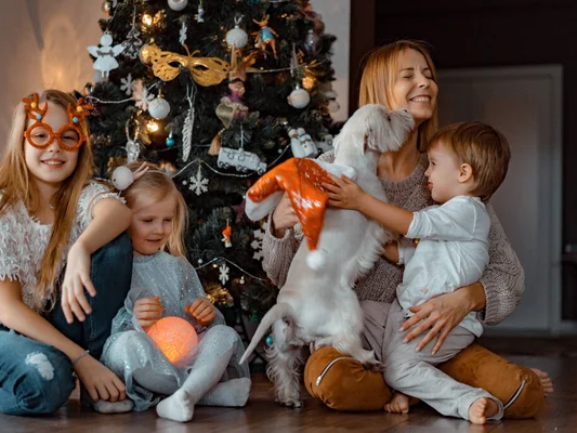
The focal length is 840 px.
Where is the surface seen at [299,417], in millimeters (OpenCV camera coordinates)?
(25, 470, 1976)

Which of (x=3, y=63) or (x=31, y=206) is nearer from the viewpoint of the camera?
(x=31, y=206)

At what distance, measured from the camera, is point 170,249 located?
2367 mm

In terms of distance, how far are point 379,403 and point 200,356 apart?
18.1 inches

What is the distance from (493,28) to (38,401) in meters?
5.50

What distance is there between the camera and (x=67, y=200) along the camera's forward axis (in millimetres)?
2162

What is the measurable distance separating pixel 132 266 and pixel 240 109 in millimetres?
1059

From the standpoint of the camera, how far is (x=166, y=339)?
2.03 metres

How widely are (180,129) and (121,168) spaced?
91 cm

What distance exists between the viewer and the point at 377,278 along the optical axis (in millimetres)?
2317

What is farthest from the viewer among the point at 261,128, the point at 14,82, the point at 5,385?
the point at 14,82

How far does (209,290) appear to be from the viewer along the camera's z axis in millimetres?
3109

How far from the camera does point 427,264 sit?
215 cm

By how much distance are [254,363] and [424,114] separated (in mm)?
1417

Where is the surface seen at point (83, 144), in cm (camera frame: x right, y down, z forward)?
(-53, -19, 220)

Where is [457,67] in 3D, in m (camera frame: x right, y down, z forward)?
(1.33, -1.17, 6.64)

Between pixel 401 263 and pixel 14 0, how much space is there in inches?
92.2

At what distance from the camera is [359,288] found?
91.5 inches

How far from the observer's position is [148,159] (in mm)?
3168

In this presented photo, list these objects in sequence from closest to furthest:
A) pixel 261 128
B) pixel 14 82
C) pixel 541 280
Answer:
pixel 261 128 → pixel 14 82 → pixel 541 280

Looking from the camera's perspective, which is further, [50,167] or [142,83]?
[142,83]

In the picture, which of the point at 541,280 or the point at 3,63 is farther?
the point at 541,280

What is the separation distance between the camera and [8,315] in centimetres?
198
